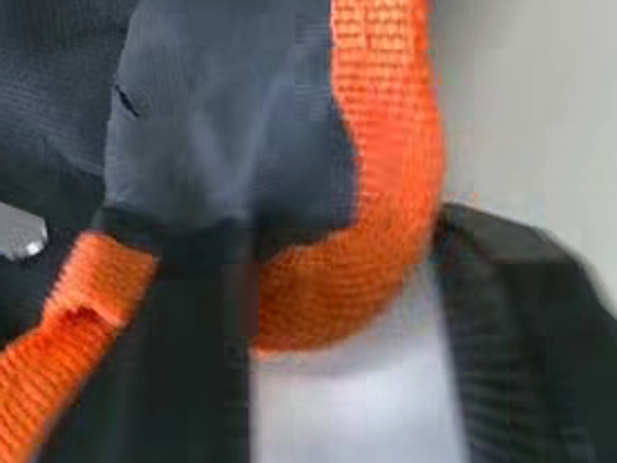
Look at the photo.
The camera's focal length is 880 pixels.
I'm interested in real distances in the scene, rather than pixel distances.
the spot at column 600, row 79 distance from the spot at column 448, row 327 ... 36 mm
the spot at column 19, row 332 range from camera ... 108 mm
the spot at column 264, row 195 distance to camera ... 98 mm
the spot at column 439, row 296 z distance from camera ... 96 mm
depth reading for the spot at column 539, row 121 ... 105 mm
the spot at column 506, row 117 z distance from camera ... 106 mm
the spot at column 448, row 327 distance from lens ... 94 mm
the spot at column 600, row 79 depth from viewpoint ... 106 mm
